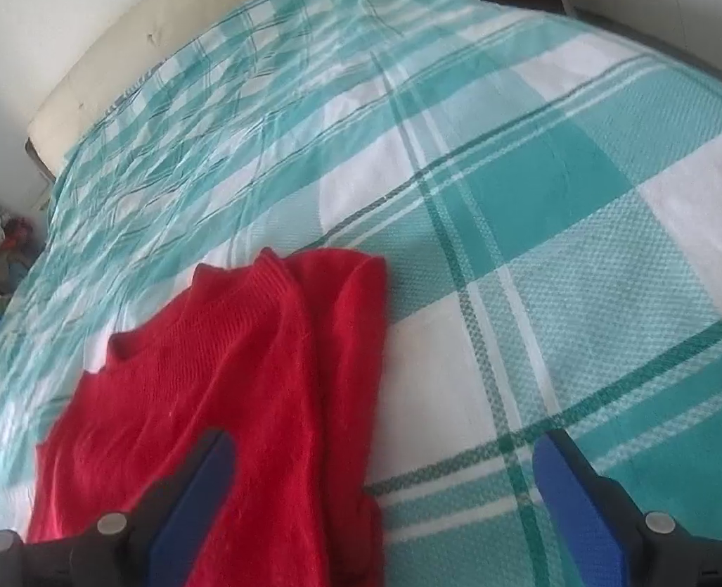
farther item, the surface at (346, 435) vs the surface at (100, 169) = surface at (100, 169)
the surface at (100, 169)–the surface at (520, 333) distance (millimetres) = 1597
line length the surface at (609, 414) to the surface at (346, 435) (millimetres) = 106
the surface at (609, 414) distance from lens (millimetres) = 131
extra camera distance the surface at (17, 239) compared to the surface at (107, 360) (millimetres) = 1482
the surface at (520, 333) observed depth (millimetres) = 170
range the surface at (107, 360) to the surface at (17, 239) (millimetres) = 2272
